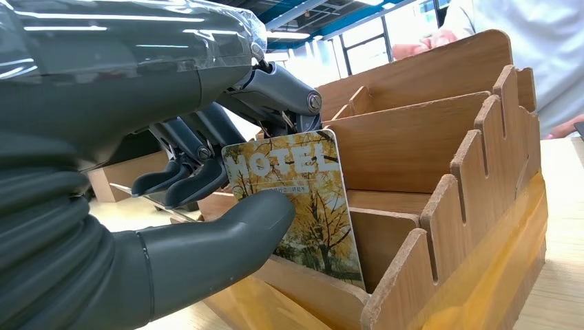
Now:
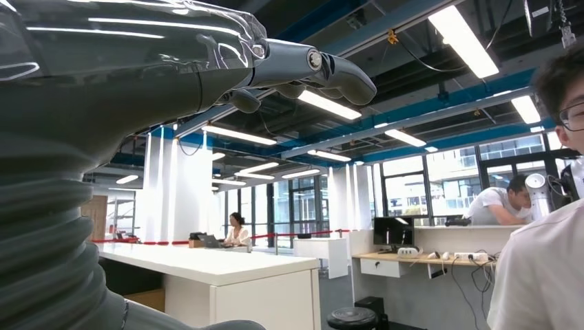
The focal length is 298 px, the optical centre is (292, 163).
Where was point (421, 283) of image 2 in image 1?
hidden
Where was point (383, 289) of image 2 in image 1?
hidden
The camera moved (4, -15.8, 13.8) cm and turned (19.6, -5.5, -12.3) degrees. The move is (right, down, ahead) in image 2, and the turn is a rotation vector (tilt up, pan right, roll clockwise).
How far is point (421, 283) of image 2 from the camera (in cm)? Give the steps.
In image 1: hidden, so can't triangulate
Estimated depth ≈ 253.6 cm
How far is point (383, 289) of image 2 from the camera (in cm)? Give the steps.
In image 1: hidden, so can't triangulate
Estimated depth ≈ 279.8 cm
